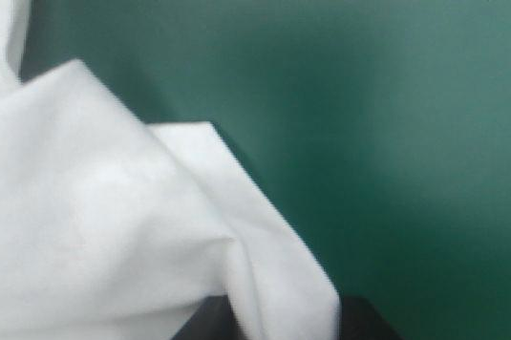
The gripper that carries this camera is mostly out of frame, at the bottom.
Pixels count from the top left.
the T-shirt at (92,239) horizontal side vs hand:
left
